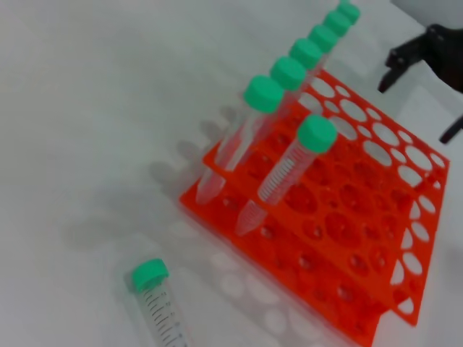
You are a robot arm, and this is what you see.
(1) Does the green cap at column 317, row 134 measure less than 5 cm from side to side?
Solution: Yep.
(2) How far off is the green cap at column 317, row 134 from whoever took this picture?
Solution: 24.2 cm.
